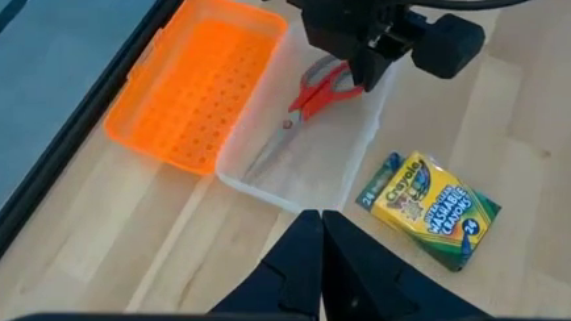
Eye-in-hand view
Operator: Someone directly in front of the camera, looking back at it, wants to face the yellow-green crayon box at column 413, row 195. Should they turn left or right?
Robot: Left
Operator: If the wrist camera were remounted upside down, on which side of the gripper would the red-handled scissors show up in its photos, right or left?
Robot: Left
